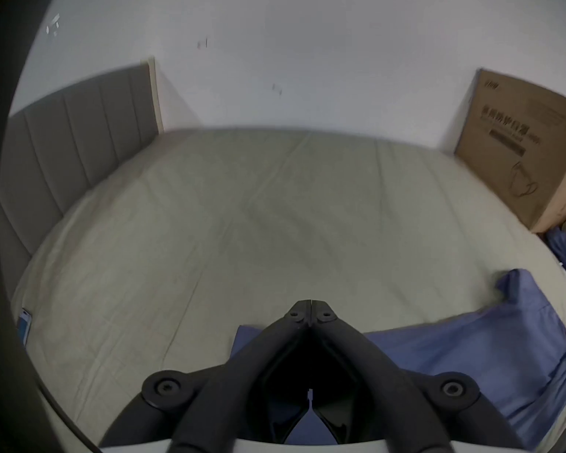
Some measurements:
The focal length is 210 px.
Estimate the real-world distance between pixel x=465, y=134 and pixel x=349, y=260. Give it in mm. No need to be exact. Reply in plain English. Around 992 millimetres.
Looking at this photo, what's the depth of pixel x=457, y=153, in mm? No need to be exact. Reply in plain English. 762 millimetres or so.
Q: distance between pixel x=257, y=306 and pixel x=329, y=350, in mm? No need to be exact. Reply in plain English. About 210 millimetres.
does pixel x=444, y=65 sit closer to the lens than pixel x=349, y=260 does No
